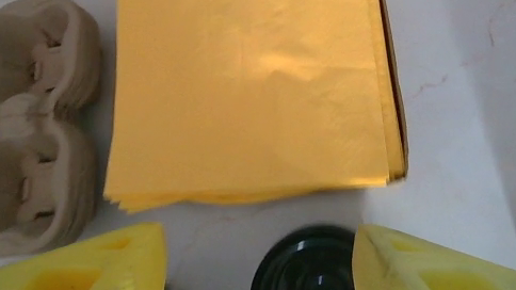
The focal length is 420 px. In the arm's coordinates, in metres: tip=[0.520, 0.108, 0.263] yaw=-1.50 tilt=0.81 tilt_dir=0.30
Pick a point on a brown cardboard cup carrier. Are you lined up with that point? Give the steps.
Brown cardboard cup carrier: pixel (25, 189)
Where the gripper would land if lowered vertically: (322, 235)
Offset right in the picture ≈ -0.255 m
Offset up in the picture ≈ 0.033 m
Picture right, in the arm's axes = (cos(yaw), sin(yaw)) = (cos(-1.50), sin(-1.50)) = (0.071, -0.997)
Picture up, in the arm's axes = (-sin(yaw), cos(yaw)) = (0.997, 0.071)
Move = offset right * picture right + offset up * picture up = -0.255 * (0.071, -0.997) + 0.033 * (0.997, 0.071) = (0.015, 0.257) m
New position = tip + move = (0.520, 0.108) + (0.015, 0.257) = (0.535, 0.365) m
Length of the move = sqrt(0.015^2 + 0.257^2) = 0.257 m
Lined up (within 0.02 m)? 0.257 >= 0.02, so no
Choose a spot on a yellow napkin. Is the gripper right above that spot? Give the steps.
Yellow napkin: pixel (257, 96)
Where the gripper would land if lowered vertically: (322, 235)
Offset right in the picture ≈ -0.044 m
Offset up in the picture ≈ 0.095 m
Picture right, in the arm's axes = (cos(yaw), sin(yaw)) = (cos(-1.50), sin(-1.50)) = (0.071, -0.997)
Picture up, in the arm's axes = (-sin(yaw), cos(yaw)) = (0.997, 0.071)
Move = offset right * picture right + offset up * picture up = -0.044 * (0.071, -0.997) + 0.095 * (0.997, 0.071) = (0.092, 0.051) m
New position = tip + move = (0.520, 0.108) + (0.092, 0.051) = (0.612, 0.159) m
Length of the move = sqrt(0.092^2 + 0.051^2) = 0.105 m
Lined up (within 0.02 m)? 0.105 >= 0.02, so no
